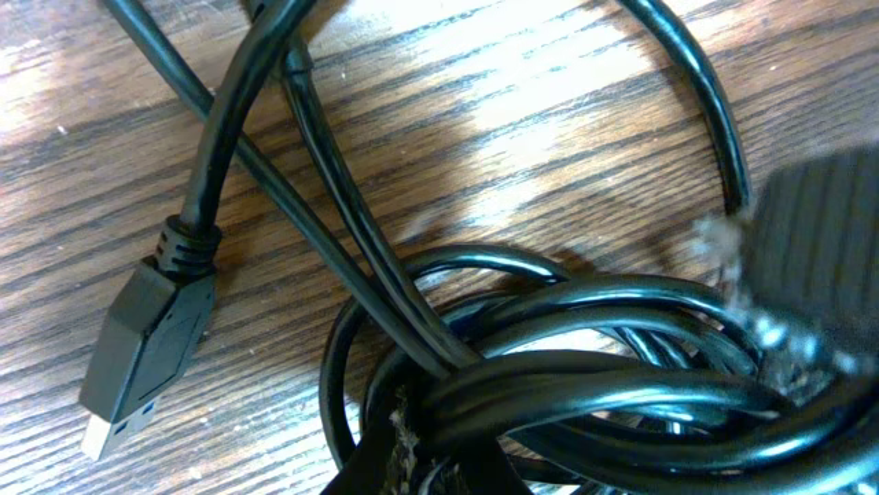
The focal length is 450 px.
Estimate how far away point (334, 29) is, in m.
0.07
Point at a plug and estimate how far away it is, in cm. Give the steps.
Position in the image: (157, 318)
Edges: (104, 319), (190, 360)
Size in the image = √((190 - 104)² + (360 - 319)²) = 95 px
Real size ≈ 1.7 cm
Depth = focal length · real size / size in the image = 450 · 1.7 / 95 = 8.1 cm
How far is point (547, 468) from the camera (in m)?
0.10
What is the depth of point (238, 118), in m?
0.07
